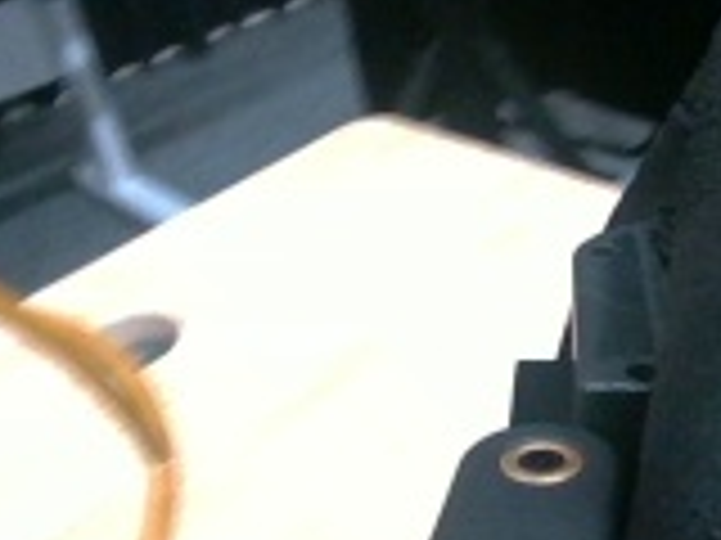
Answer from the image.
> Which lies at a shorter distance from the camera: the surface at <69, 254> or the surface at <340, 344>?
the surface at <340, 344>
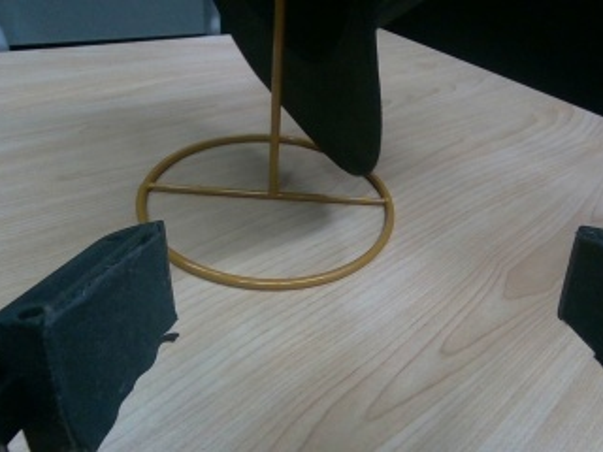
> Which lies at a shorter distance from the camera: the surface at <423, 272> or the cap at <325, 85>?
the cap at <325, 85>
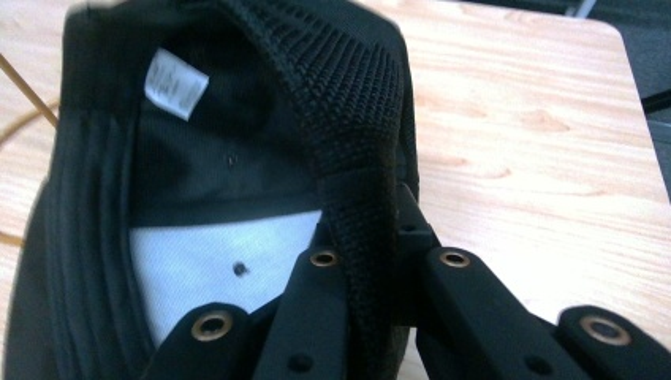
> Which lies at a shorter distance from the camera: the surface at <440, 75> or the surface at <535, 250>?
the surface at <535, 250>
